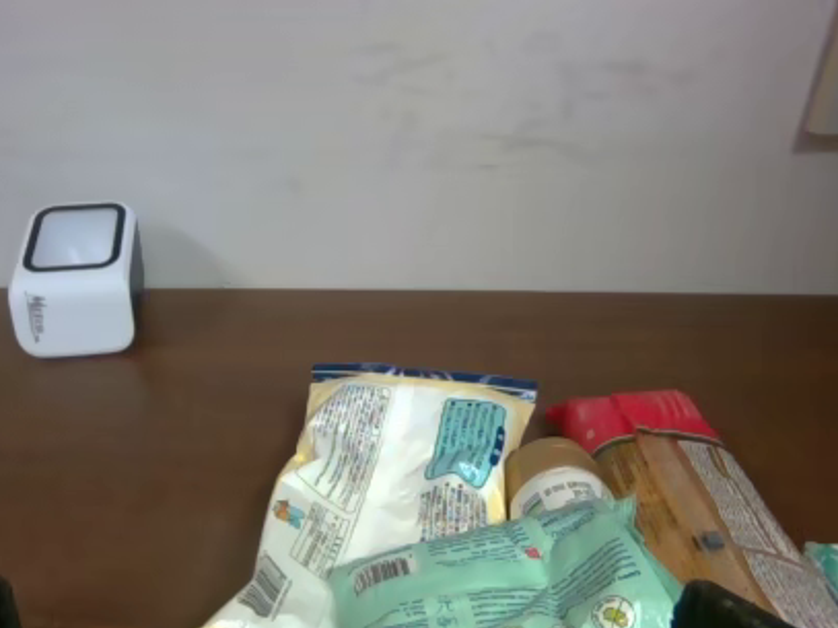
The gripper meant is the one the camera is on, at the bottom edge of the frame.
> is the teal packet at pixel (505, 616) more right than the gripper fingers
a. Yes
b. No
a
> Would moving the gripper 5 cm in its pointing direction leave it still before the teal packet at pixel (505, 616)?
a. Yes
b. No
a
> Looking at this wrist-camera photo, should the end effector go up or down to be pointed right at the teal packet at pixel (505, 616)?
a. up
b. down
b
